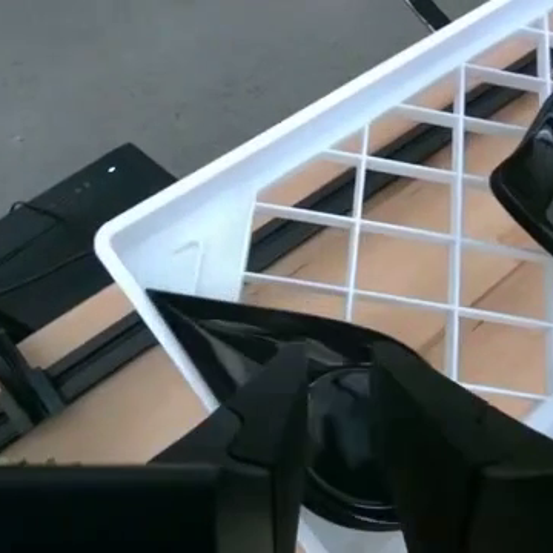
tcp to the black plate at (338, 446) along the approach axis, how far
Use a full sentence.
In the gripper's forward direction, the gap from the tips to the black plate at (338, 446) measures 7 mm.
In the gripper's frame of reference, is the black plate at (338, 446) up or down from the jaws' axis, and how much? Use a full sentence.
The gripper's vertical error to the black plate at (338, 446), expressed in its own frame, is 26 mm down.
